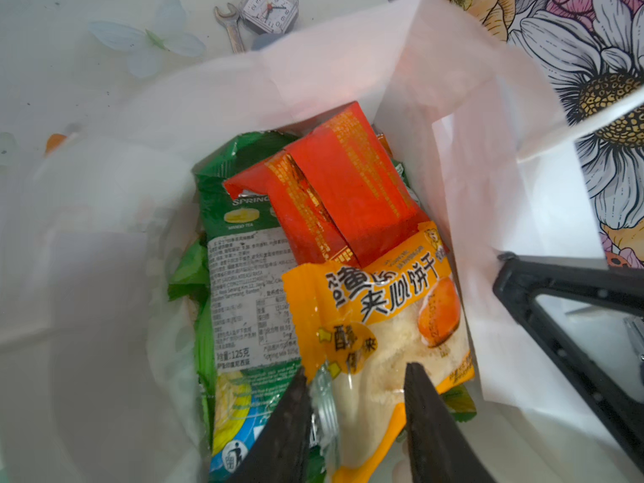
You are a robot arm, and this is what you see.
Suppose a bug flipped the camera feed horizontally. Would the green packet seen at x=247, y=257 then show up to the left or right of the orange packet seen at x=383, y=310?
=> Right.
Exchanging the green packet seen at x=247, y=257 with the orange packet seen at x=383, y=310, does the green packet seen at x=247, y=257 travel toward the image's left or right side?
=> Right.
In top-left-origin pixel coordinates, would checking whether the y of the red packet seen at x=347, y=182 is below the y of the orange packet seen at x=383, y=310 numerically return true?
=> Yes.
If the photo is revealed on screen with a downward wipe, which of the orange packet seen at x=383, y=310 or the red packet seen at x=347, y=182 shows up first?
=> The red packet.
